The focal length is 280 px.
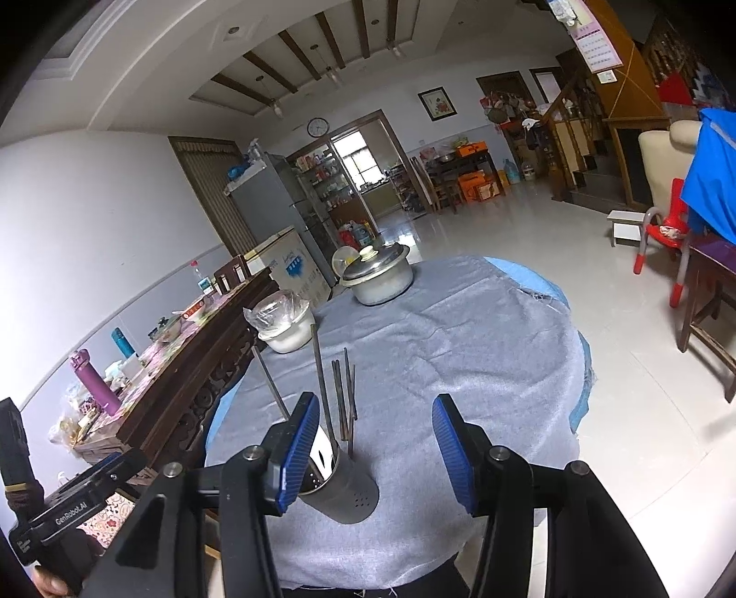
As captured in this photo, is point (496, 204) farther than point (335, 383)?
Yes

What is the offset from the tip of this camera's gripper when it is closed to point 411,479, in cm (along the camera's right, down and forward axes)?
(4.6, 15.3, 17.8)

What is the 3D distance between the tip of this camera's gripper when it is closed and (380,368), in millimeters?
406

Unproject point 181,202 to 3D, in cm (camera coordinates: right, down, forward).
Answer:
(-177.3, -113.8, 200.2)

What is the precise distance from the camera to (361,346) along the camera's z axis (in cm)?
63.2

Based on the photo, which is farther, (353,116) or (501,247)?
(353,116)

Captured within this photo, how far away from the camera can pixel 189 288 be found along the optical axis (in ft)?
6.19

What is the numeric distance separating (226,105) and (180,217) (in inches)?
69.43

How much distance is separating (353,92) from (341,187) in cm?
177.3

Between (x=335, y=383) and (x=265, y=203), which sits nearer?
(x=335, y=383)

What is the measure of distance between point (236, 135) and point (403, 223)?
3133mm

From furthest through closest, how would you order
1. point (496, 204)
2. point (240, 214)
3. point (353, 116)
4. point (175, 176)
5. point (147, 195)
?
1. point (353, 116)
2. point (496, 204)
3. point (240, 214)
4. point (175, 176)
5. point (147, 195)

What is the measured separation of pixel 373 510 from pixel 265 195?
3261 mm

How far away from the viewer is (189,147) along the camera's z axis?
2.22 m

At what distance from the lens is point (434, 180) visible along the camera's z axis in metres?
4.05

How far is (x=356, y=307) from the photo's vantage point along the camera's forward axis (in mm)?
839

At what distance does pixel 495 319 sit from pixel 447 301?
0.15 m

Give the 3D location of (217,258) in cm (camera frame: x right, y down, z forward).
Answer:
(-147.1, -62.7, 235.1)

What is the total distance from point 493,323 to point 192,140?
3.69 meters

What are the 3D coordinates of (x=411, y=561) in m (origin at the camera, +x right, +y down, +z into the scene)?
(0.041, 0.255, 0.223)

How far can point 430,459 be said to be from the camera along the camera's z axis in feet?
1.05

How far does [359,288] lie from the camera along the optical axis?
76.5cm

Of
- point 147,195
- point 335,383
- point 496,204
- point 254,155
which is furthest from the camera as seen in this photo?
point 496,204

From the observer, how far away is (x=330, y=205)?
4534 millimetres

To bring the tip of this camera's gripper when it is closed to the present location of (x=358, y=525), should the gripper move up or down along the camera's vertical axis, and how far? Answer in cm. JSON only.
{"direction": "down", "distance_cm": 20.5}

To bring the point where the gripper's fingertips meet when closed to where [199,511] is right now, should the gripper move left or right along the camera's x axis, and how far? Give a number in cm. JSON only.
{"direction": "left", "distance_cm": 4.8}

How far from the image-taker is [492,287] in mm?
573
